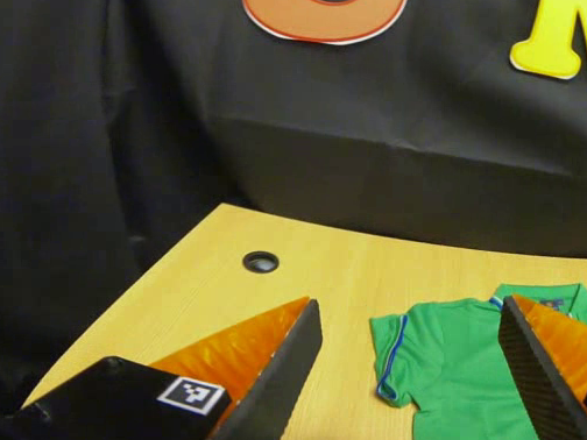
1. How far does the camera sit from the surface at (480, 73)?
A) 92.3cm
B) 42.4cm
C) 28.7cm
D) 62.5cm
B) 42.4cm
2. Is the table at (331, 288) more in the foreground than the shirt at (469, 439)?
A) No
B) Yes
A) No
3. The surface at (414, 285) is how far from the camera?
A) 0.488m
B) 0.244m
A) 0.488m
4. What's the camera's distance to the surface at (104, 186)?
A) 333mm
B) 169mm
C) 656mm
C) 656mm
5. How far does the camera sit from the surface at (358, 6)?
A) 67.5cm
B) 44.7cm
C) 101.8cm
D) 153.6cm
B) 44.7cm
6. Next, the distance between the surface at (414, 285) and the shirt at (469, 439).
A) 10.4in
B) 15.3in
A) 10.4in
